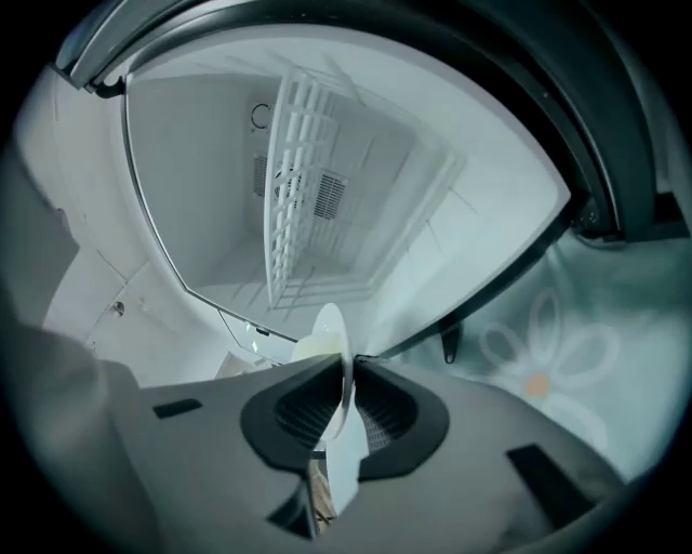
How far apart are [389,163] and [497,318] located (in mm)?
258

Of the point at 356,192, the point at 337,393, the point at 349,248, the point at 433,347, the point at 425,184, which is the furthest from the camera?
the point at 349,248

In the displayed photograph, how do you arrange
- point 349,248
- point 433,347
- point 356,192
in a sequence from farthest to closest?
point 349,248 → point 356,192 → point 433,347

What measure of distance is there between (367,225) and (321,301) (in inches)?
7.19

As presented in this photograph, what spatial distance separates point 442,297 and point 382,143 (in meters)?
0.237

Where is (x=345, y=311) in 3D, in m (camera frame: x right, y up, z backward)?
(-0.005, -0.076, -0.347)

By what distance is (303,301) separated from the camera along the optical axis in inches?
12.95

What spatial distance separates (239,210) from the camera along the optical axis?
31.7cm

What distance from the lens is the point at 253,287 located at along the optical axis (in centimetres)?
30.7

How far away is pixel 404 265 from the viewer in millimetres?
272

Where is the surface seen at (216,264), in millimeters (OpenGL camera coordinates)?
(-286, 25, -300)

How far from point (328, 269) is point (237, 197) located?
26.5 cm

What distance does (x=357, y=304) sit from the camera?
367mm

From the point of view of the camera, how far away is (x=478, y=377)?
118 mm

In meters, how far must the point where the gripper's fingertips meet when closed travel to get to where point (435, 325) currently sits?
0.141

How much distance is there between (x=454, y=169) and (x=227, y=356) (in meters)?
3.451

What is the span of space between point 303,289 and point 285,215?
0.601 feet

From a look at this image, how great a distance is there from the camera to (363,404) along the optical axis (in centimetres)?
8.9

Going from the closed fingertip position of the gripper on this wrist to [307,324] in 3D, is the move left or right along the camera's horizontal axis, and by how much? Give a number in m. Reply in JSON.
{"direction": "left", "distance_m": 0.071}

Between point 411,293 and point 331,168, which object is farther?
point 331,168

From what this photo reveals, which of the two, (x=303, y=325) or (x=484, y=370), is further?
(x=303, y=325)

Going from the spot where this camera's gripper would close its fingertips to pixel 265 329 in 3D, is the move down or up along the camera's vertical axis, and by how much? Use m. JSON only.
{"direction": "down", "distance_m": 0.047}

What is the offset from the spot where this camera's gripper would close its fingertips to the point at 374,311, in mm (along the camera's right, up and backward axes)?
(60, -17, -211)

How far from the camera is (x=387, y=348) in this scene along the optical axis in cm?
23.0

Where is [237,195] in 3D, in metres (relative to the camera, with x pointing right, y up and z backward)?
(-0.235, 0.172, -0.288)

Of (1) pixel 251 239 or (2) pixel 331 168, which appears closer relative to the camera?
(2) pixel 331 168

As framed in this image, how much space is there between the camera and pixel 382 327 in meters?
0.262
